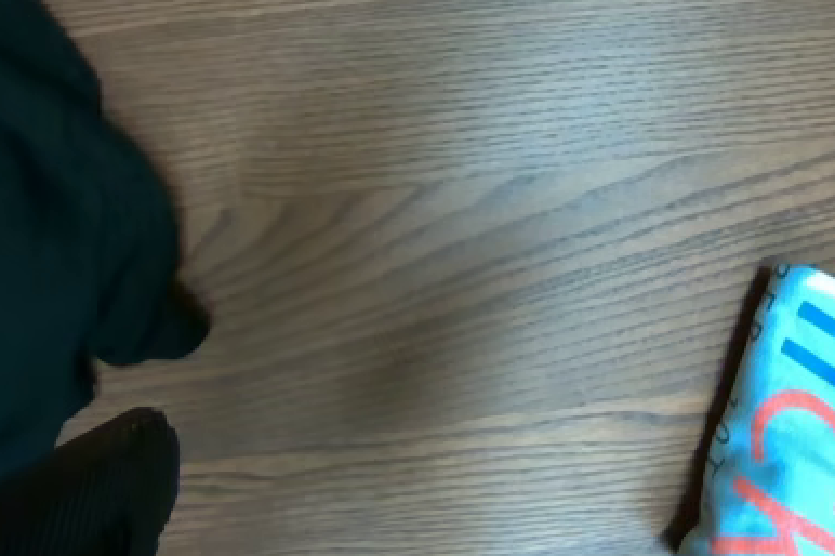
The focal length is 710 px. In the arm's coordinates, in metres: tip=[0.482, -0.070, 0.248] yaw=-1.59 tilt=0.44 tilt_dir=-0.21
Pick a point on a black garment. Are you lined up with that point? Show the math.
Black garment: at (1, 254)
Spot straight below the gripper: (467, 256)
Gap right in the image ≈ -0.202 m
Gap up in the image ≈ 0.003 m
Image right, in the arm's axes = (cos(yaw), sin(yaw)) = (cos(-1.59), sin(-1.59)) = (-0.019, -1.000)
Image up, in the arm's axes = (-sin(yaw), cos(yaw)) = (1.000, -0.019)
Move = gap right * image right + gap up * image up = -0.202 * (-0.019, -1.000) + 0.003 * (1.000, -0.019) = (0.007, 0.202) m
Goal = tip + move = (0.482, -0.070) + (0.007, 0.202) = (0.489, 0.132) m
Length of the move = sqrt(0.007^2 + 0.202^2) = 0.202 m
Lined up (within 0.02 m)? 0.202 >= 0.02, so no
